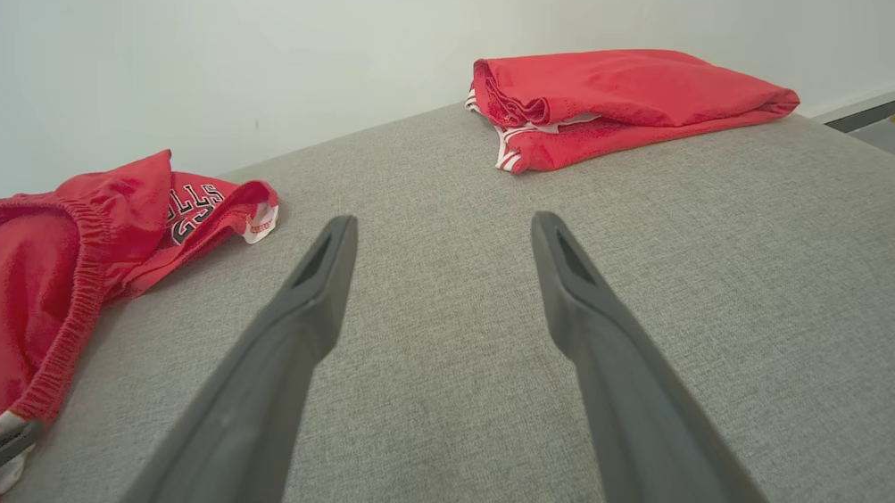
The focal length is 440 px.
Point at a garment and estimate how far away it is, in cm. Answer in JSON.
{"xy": [576, 107], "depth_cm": 29.1}
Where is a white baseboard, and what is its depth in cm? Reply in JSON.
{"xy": [830, 111], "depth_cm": 79.5}
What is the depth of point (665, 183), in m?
0.272
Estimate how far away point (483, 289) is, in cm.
22.7
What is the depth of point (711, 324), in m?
0.191
